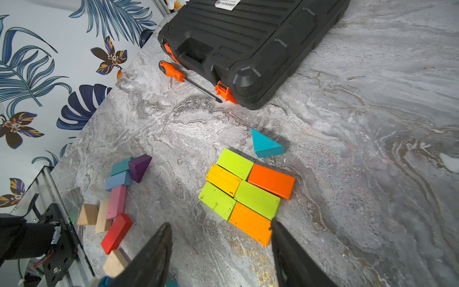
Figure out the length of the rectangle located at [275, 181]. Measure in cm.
6.1
